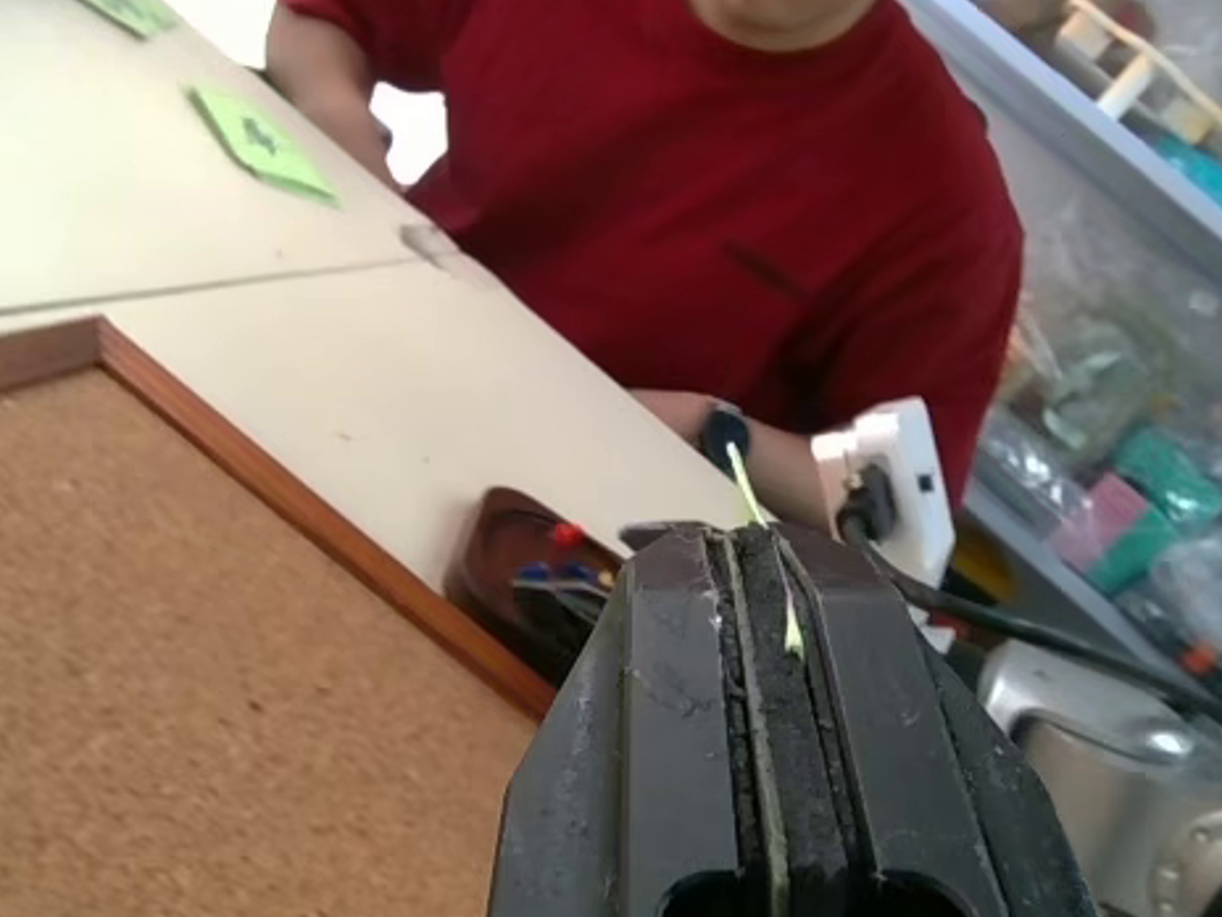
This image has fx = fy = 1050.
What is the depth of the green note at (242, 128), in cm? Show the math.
True size ≈ 8.2 cm
Edge pixels: (205, 91), (311, 197)
Size in the image = √((311 − 205)² + (197 − 91)²) = 150 px
Distance from the camera = focal length × true size ÷ size in the image = 1050 × 8.2 ÷ 150 = 57.4 cm
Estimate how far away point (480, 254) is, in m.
0.79
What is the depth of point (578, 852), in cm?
6.1
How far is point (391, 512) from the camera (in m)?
0.37
